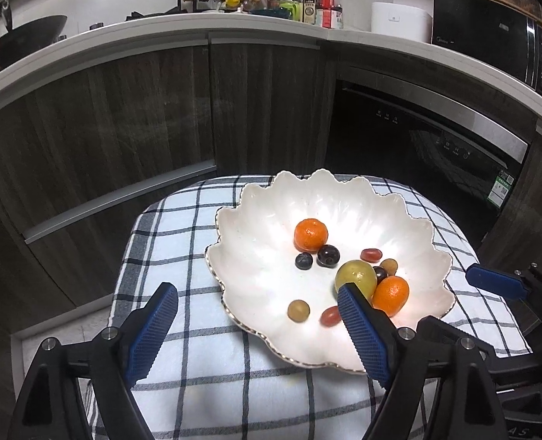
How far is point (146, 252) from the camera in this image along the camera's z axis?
0.950ft

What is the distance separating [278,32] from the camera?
1.542 feet

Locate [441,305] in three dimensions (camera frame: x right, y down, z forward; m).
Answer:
(0.180, 0.088, 0.190)

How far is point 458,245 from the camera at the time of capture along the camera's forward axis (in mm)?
328

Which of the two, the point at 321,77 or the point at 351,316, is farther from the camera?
the point at 321,77

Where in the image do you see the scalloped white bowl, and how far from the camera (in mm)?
(244,211), 296 mm

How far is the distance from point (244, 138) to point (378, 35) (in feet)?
1.563

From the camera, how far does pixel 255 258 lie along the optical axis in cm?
28.6

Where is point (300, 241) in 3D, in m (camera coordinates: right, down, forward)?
(0.037, 0.027, 0.297)

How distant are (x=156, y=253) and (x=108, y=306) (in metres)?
0.624

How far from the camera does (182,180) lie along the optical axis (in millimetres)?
582

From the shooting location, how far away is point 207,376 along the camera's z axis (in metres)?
0.183

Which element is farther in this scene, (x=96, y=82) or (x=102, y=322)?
(x=102, y=322)

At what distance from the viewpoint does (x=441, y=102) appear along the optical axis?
402 mm

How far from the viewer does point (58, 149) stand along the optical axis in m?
0.336

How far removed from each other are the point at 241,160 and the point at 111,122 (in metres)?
0.378

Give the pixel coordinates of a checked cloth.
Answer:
[168, 238]

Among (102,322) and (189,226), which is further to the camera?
(102,322)

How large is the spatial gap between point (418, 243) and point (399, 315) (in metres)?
0.104

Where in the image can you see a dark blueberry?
(304, 260)

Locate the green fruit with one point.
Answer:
[355, 276]
